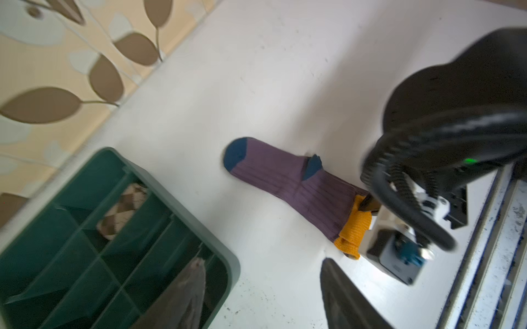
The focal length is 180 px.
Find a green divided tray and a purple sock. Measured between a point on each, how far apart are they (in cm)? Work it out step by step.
Green divided tray: pixel (90, 297), depth ≈ 28.9 cm
Purple sock: pixel (293, 177), depth ≈ 32.4 cm
Gap in the image plane ≈ 37.0 cm
Depth gap = 32.4 − 28.9 = 3.5 cm
Straight-line distance = √(gap in the image plane² + depth gap²) = √(37.0² + 3.5²) = 37.2 cm
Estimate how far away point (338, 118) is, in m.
0.353
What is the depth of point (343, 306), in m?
0.068
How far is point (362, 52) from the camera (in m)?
0.395
